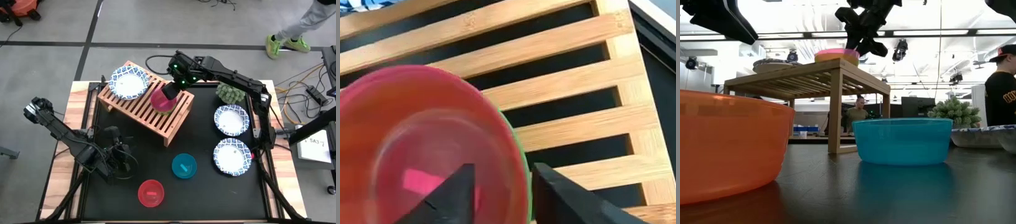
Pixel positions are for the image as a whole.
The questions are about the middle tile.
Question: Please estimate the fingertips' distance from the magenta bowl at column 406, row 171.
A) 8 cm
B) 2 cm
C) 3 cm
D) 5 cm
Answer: A

